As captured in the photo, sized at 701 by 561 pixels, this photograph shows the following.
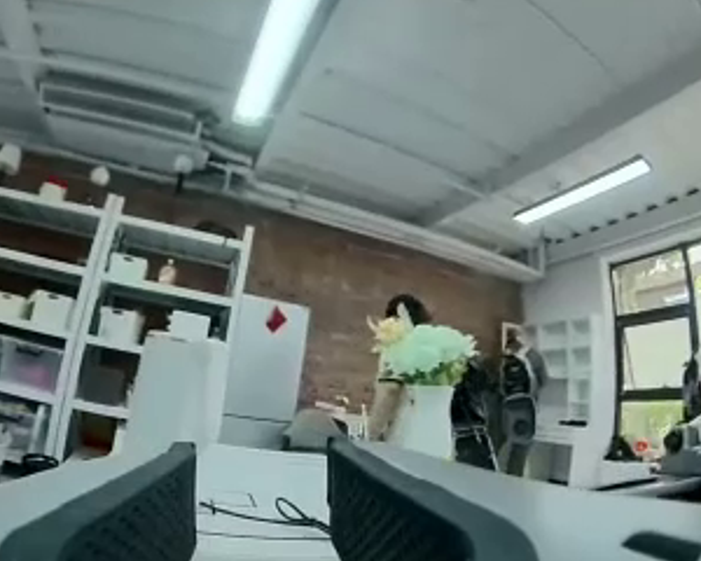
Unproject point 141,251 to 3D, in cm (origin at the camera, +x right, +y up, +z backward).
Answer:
(-168.6, 23.8, -252.9)

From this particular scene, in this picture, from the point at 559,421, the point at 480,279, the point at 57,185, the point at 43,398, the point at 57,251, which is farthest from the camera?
the point at 480,279

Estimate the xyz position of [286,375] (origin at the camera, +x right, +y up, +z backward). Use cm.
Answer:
(-41.9, -64.9, -234.2)

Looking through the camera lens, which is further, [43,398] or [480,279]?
[480,279]

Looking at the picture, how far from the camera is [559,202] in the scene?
2.815 meters

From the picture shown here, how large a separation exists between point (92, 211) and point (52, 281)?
30.07 inches

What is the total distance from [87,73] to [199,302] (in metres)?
1.944

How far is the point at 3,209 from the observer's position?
1781 millimetres

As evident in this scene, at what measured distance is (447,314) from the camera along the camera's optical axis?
405.3 centimetres

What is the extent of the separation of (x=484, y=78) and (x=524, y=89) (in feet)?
0.982

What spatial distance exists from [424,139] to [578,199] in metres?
1.337

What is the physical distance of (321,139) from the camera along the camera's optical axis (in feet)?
9.166

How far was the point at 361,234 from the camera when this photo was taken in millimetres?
3642

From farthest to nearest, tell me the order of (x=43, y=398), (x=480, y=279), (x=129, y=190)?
(x=480, y=279)
(x=129, y=190)
(x=43, y=398)

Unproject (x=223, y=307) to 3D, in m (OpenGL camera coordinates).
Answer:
(-0.838, -0.186, -2.241)

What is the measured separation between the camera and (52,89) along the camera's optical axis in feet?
5.556

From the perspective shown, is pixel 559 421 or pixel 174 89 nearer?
pixel 174 89

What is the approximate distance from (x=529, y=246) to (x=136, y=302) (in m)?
4.576

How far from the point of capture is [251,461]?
761 millimetres

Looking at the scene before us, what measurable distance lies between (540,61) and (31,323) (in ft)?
11.495

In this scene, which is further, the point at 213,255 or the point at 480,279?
the point at 480,279

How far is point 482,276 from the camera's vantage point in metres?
4.437

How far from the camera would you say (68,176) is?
7.650 ft
